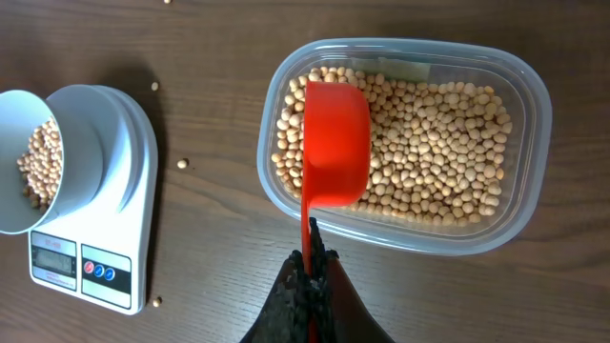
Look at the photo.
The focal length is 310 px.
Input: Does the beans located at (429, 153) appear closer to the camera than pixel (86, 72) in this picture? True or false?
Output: True
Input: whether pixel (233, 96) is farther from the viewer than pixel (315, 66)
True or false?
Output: True
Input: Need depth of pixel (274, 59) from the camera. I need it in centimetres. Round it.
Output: The depth is 28 centimeters.
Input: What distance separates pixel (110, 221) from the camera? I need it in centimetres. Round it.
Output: Looks like 30 centimeters.
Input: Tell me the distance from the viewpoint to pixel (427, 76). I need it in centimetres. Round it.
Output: Approximately 20 centimeters.
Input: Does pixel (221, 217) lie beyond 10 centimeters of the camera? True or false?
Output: True
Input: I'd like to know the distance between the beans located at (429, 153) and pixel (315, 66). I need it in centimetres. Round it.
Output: Around 10 centimeters.
